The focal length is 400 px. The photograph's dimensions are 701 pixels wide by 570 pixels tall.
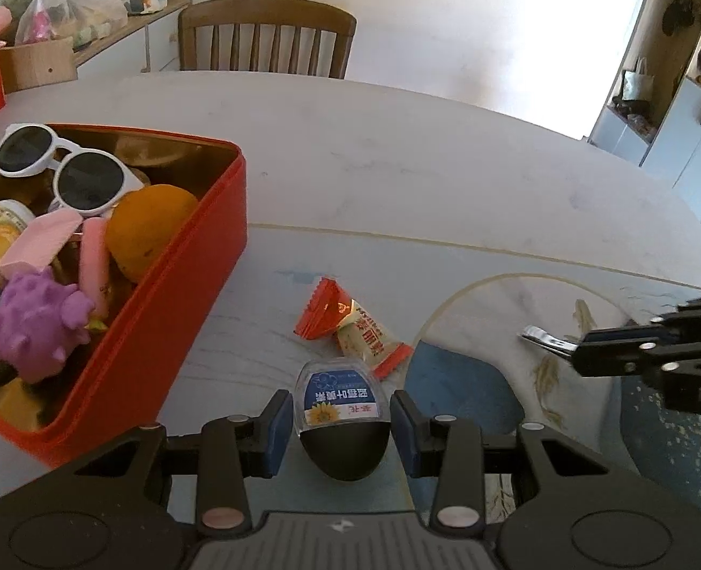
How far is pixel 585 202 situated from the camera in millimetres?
366

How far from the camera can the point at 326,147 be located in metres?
0.339

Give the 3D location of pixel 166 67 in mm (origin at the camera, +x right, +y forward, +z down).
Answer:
(-435, 789, -527)

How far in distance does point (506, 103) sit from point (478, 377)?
1.163m

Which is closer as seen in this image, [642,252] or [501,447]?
[501,447]

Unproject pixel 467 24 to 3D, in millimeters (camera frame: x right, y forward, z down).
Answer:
(326, 913, -725)

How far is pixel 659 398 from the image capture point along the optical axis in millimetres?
211

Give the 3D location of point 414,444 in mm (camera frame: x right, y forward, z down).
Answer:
(17, 100, 42)

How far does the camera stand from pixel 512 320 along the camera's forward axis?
0.777 ft

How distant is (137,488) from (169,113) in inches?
15.50

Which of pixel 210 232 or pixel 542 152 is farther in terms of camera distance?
pixel 542 152

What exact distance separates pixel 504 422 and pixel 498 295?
0.090m

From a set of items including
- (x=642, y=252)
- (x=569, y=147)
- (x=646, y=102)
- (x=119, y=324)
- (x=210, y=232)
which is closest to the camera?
(x=119, y=324)

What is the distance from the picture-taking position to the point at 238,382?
181 mm

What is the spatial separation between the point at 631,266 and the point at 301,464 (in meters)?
0.336

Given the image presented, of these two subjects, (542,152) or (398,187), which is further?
(542,152)

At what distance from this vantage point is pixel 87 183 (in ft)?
0.606

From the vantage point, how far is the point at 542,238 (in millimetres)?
304

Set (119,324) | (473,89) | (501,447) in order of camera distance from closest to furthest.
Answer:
(501,447) < (119,324) < (473,89)

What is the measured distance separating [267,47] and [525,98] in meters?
0.783

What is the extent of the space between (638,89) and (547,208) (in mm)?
2953

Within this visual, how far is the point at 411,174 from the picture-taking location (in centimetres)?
33.0

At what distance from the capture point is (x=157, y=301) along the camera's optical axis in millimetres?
143
